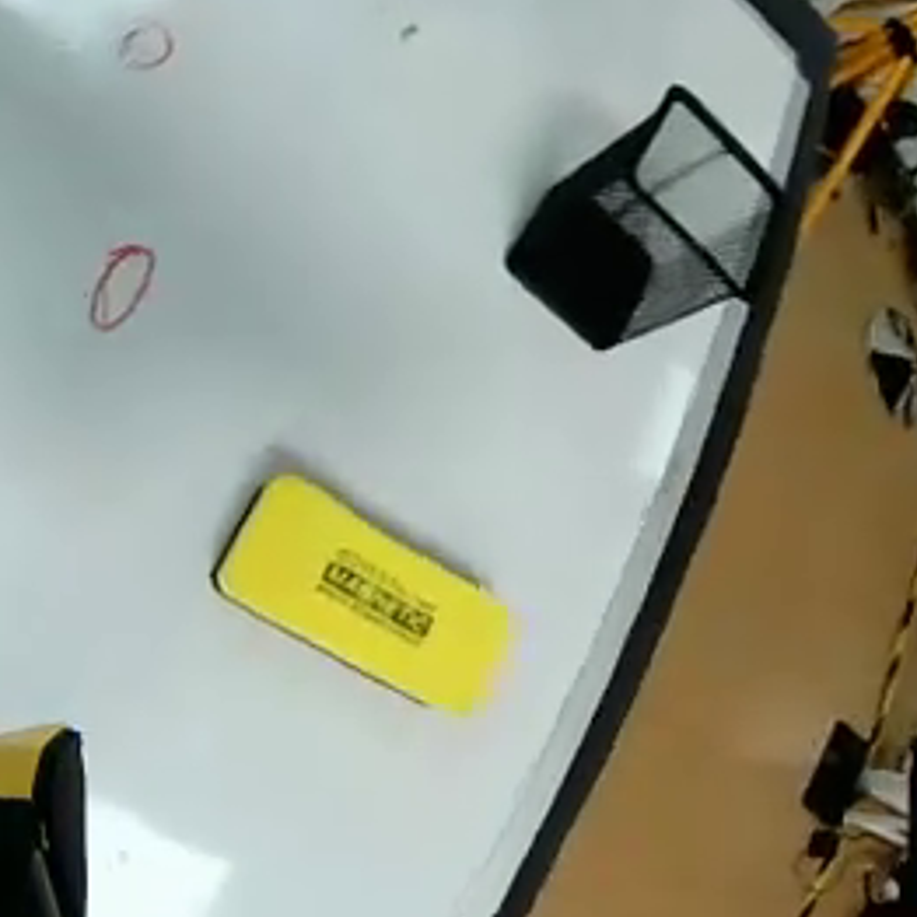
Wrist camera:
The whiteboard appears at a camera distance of 10in.
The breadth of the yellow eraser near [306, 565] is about 2in.
